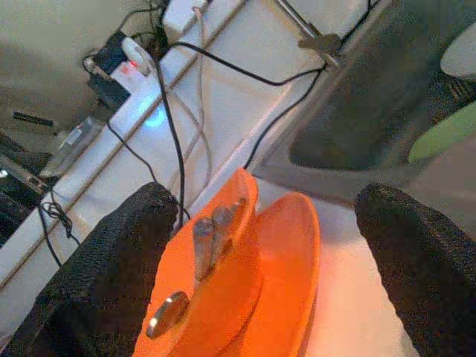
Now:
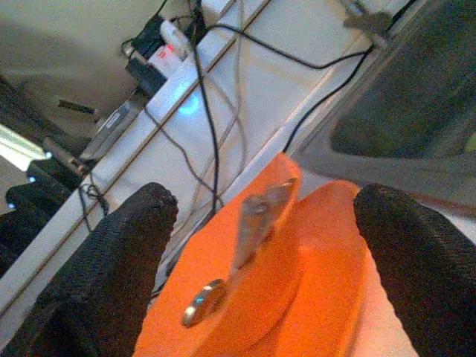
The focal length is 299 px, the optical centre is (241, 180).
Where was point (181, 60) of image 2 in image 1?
[144, 76]
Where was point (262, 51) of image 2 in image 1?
[223, 68]
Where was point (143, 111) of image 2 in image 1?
[106, 127]
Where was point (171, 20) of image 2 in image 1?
[133, 37]
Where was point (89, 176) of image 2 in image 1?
[50, 194]
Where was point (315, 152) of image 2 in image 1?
[276, 164]
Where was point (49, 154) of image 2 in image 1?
[5, 172]
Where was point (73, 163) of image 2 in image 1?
[32, 180]
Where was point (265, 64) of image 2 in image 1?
[227, 80]
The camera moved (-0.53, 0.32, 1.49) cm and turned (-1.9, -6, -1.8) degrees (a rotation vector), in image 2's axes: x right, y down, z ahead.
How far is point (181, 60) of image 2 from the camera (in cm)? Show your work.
Match in image 1: (144, 76)
Lens distortion: small
Corrected for the turn = (144, 76) rotated by (1.9, 6, 1.8) degrees = (180, 65)
Disparity in y = 65 - 60 = 5 px, too small to triangulate
Estimated depth ≈ 53.4 cm
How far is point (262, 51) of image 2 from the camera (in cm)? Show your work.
Match in image 1: (223, 68)
Lens distortion: small
Corrected for the turn = (223, 68) rotated by (1.9, 6, 1.8) degrees = (258, 57)
Disparity in y = 57 - 51 = 6 px, too small to triangulate
Estimated depth ≈ 50.7 cm
